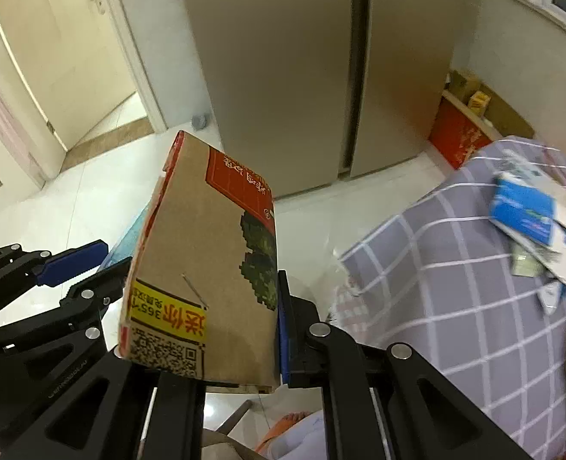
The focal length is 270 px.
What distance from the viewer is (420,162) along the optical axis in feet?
3.757

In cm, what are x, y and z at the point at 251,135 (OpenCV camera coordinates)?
(-9.2, -28.3, 75.1)

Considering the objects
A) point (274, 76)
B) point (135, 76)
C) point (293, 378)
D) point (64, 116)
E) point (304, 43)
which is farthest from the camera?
point (64, 116)

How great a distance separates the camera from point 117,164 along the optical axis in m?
1.253

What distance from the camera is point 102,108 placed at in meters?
1.516

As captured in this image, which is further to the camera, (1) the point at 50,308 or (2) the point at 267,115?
(1) the point at 50,308

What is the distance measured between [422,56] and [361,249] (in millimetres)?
848

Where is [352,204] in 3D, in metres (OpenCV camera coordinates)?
(0.282, -0.101, 1.039)

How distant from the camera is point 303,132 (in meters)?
0.807

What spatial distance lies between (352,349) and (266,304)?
1.33 inches

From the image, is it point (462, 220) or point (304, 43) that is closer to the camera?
point (462, 220)

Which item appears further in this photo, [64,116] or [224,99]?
[64,116]

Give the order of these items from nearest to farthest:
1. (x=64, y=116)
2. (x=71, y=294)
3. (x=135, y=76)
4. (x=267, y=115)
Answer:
(x=71, y=294) < (x=267, y=115) < (x=135, y=76) < (x=64, y=116)

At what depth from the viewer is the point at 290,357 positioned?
73 millimetres

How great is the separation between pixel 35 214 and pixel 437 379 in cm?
188.5

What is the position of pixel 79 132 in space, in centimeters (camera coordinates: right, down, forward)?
(-149.8, -70.4, 142.6)

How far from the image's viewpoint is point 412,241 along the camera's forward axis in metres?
0.177

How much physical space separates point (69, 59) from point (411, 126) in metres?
2.127

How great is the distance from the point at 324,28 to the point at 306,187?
62.7 centimetres

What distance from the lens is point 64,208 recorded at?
3.629 feet

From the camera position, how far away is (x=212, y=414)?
656 mm

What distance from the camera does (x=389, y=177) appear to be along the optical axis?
1104 millimetres

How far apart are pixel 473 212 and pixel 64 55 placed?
2162 mm
